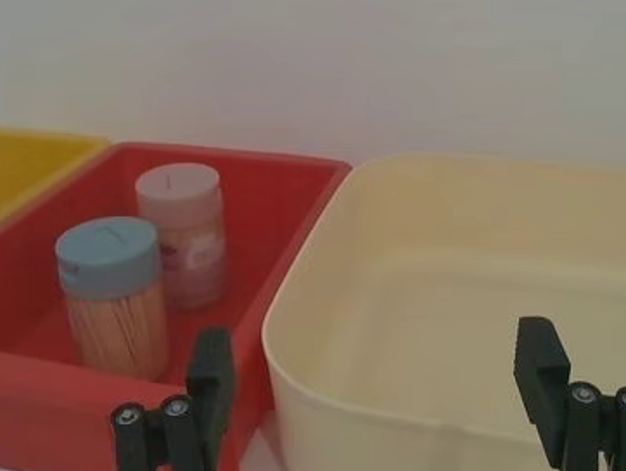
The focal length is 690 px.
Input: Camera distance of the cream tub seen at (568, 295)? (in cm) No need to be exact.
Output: 45 centimetres.
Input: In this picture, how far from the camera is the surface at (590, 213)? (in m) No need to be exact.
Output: 0.45 metres.
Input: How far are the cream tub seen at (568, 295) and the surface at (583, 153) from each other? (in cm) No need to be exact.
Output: 11 centimetres.
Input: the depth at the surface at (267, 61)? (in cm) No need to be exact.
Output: 52 centimetres.
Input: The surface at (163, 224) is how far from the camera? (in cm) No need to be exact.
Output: 40 centimetres.
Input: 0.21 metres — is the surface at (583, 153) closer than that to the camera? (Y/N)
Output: N.
